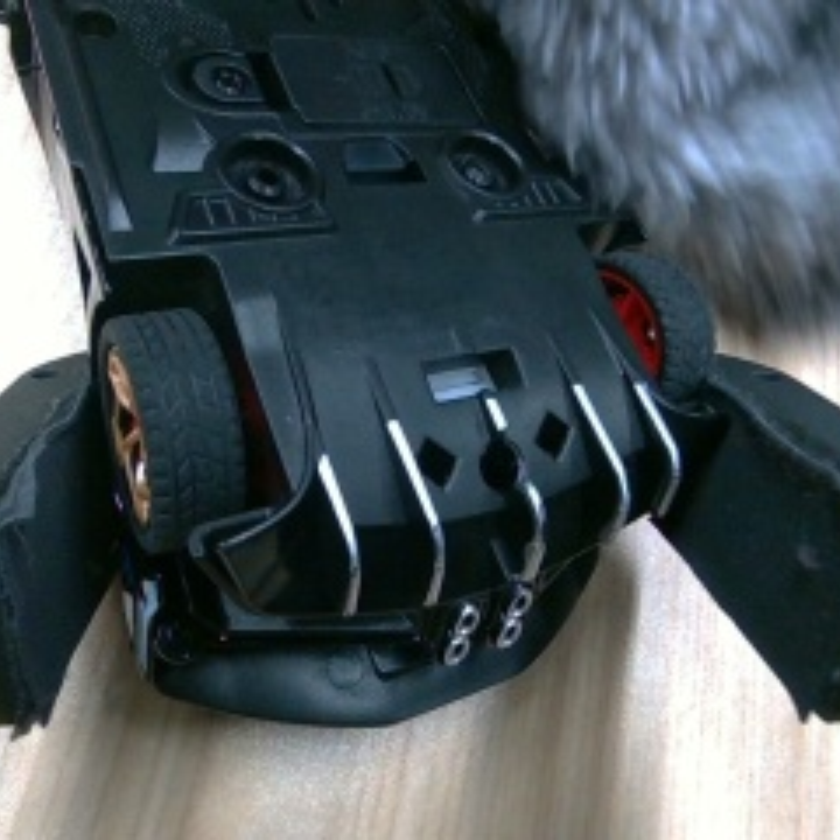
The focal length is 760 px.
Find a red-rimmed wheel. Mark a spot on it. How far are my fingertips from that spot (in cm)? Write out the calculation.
Where the fingertips would meet: at (414, 433), depth ~ 11.2 cm
Red-rimmed wheel: at (652, 292), depth ~ 8.1 cm
Ahead = object depth - fingertip depth = 8.1 - 11.2 = -3.1 cm
Right of the fingertips ~ 2.3 cm
Down from the fingertips ~ -1.6 cm
Straight-line distance = sqrt(ahead**2 + right**2 + down**2) = sqrt((-3.1)**2 + 2.3**2 + (-1.6)**2) = 4.2 cm
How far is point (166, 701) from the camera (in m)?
0.096
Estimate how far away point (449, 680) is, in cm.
8.8
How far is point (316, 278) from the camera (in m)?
0.074
